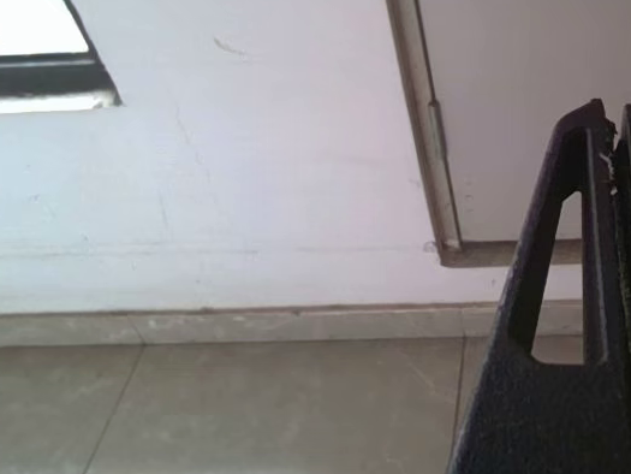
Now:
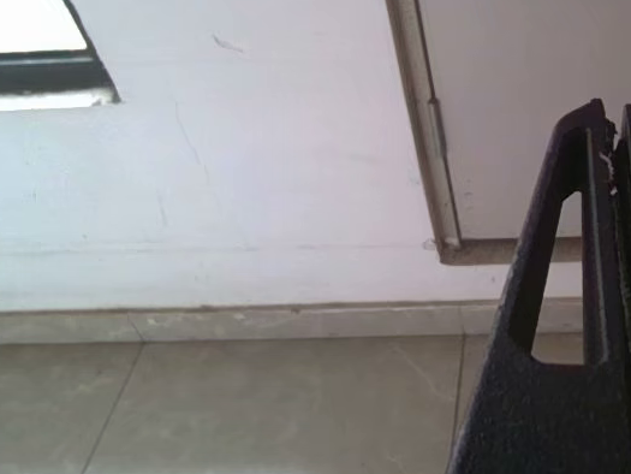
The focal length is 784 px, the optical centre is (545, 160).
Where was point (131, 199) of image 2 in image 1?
[132, 201]
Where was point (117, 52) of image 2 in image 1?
[118, 54]
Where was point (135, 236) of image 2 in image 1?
[136, 238]
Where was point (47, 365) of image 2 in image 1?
[48, 367]
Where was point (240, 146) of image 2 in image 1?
[241, 148]
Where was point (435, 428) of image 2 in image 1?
[435, 431]
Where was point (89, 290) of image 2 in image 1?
[90, 292]
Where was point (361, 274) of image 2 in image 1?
[361, 277]
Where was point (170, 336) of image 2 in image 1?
[170, 338]
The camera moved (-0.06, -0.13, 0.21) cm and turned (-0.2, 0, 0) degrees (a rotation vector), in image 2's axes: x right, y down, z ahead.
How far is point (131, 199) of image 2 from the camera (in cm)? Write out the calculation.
Same point in image 1: (132, 201)
Lens distortion: small
Corrected for the turn = (132, 201) rotated by (0.2, 0, 0) degrees = (132, 198)
Parallax in x = 132 - 131 = 1 px, too small to triangulate
Depth ≈ 122.6 cm
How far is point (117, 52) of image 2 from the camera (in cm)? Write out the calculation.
Same point in image 1: (118, 54)
Lens distortion: small
Corrected for the turn = (118, 54) rotated by (0.2, 0, 0) degrees = (118, 51)
Parallax in x = 118 - 117 = 1 px, too small to triangulate
Depth ≈ 104.0 cm
